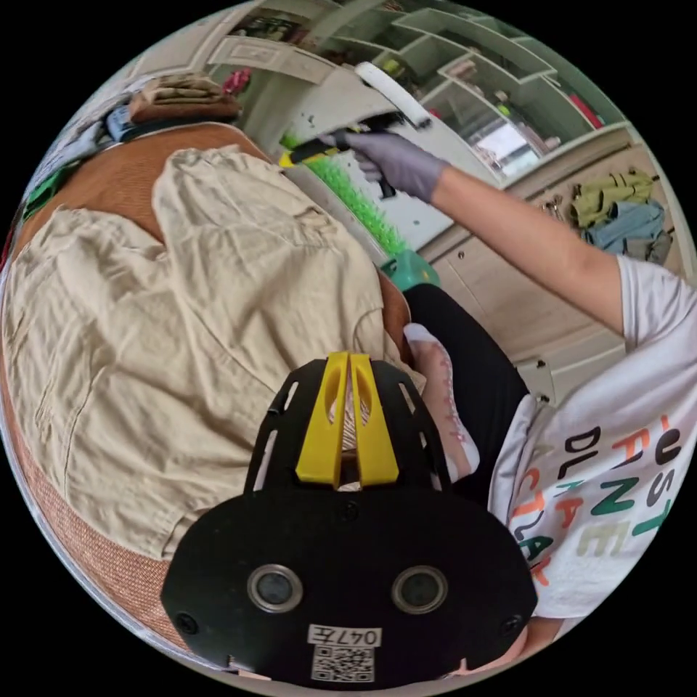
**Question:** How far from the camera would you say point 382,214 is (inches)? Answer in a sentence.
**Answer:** From the viewpoint of this photo, point 382,214 is 48 inches away.

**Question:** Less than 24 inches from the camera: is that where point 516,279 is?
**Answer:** No

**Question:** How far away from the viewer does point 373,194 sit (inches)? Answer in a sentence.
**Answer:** The z-distance from the camera to point 373,194 is 46 inches.

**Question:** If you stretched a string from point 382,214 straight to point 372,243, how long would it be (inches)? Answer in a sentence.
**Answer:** The vector from point 382,214 to point 372,243 has a length of 9 inches.

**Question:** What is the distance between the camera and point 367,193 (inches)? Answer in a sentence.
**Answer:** Measured from the camera, point 367,193 is 46 inches away.

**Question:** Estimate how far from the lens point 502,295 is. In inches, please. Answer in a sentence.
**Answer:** From the lens, point 502,295 is about 45 inches away.

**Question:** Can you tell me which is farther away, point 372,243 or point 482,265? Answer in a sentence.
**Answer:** In terms of distance to the camera, between point 372,243 and point 482,265 the larger belongs to point 372,243.

